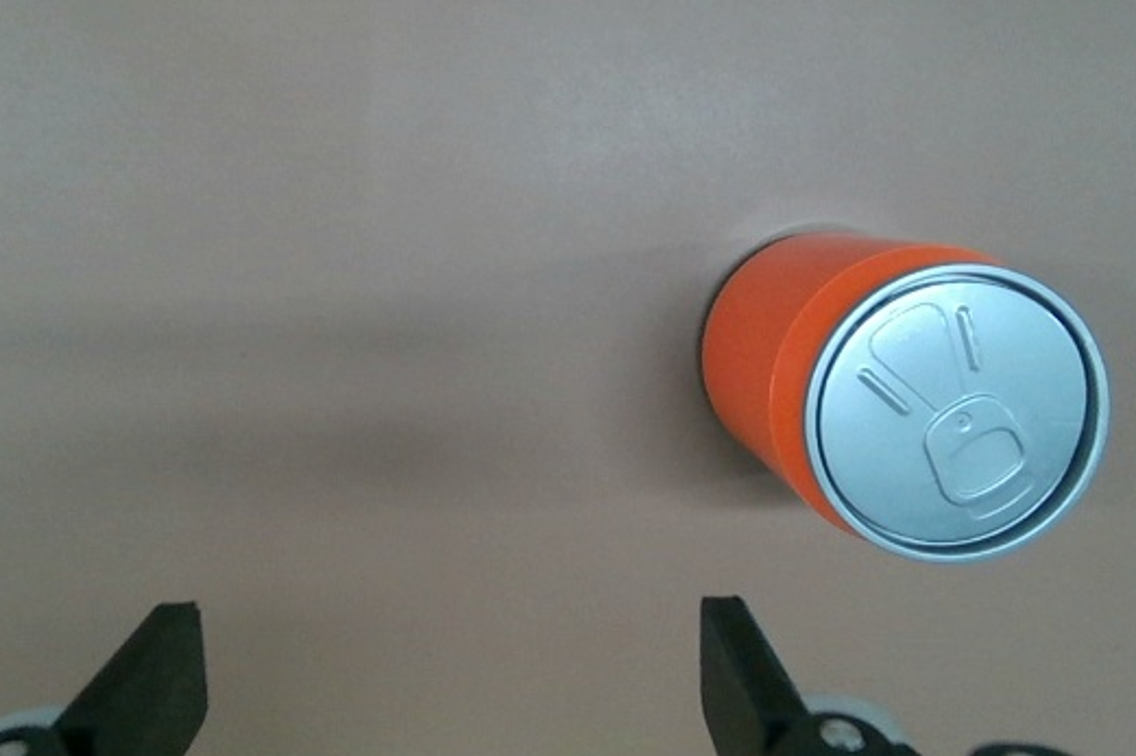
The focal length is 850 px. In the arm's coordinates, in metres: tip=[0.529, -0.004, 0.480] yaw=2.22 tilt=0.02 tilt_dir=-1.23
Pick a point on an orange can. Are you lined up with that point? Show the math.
Orange can: at (919, 386)
Spot straight below the gripper: (500, 312)
Gap right in the picture ~ 0.224 m
Gap up in the picture ~ -0.017 m
Picture right, in the arm's axes = (cos(yaw), sin(yaw)) = (cos(2.22), sin(2.22)) = (-0.605, 0.797)
Picture up, in the arm's axes = (-sin(yaw), cos(yaw)) = (-0.797, -0.605)
Move = gap right * picture right + gap up * picture up = 0.224 * (-0.605, 0.797) + (-0.017) * (-0.797, -0.605) = (-0.122, 0.189) m
New position = tip + move = (0.529, -0.004) + (-0.122, 0.189) = (0.407, 0.185) m
Length of the move = sqrt((-0.122)**2 + 0.189**2) = 0.225 m
Lined up (within 0.02 m)? 0.225 >= 0.02, so no
